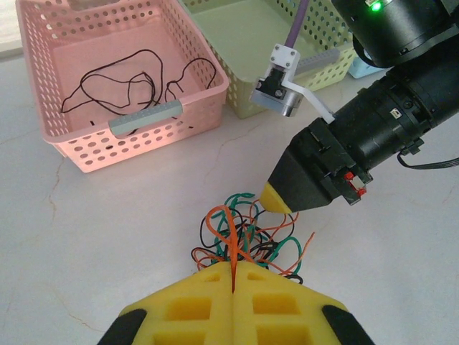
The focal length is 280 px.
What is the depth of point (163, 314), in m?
0.063
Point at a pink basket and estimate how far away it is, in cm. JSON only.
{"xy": [72, 37], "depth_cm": 46.7}
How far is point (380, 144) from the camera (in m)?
0.201
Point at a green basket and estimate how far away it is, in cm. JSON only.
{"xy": [242, 30], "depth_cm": 50.8}
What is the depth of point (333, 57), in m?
0.363
